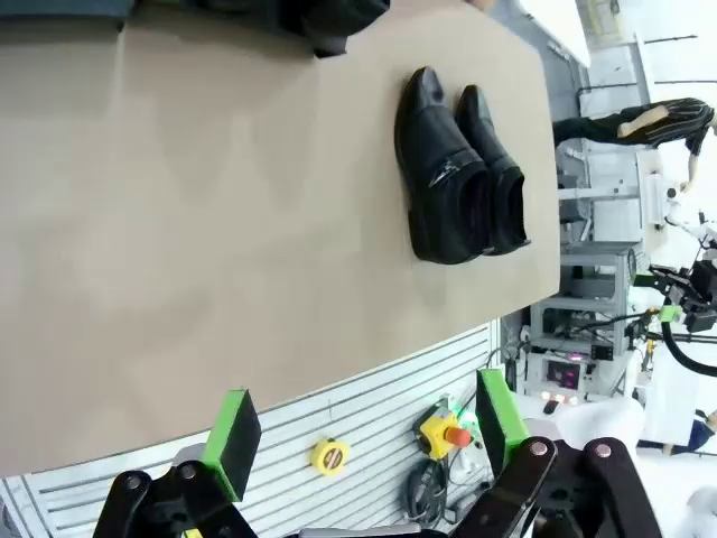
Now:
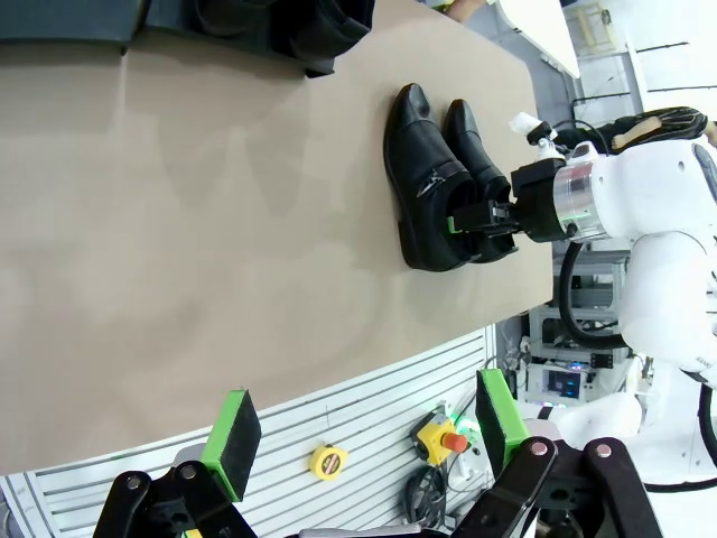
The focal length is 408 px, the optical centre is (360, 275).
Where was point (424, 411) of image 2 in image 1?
[427, 404]
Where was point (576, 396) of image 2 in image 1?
[575, 387]
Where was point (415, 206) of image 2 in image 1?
[426, 196]
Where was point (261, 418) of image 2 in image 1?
[262, 414]
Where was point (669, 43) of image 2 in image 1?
[677, 35]
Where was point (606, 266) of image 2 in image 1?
[609, 257]
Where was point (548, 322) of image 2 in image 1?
[549, 311]
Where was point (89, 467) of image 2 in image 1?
[86, 465]
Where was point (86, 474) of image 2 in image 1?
[83, 471]
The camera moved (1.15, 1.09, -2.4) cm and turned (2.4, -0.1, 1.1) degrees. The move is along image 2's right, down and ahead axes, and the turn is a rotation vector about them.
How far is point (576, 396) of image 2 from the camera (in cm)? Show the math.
In image 1: (575, 387)
Lens distortion: too large to triangulate
Depth by eye ~ 251.1 cm
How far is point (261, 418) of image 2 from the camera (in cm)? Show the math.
In image 1: (262, 414)
Lens distortion: too large to triangulate
Depth by eye ~ 58.0 cm
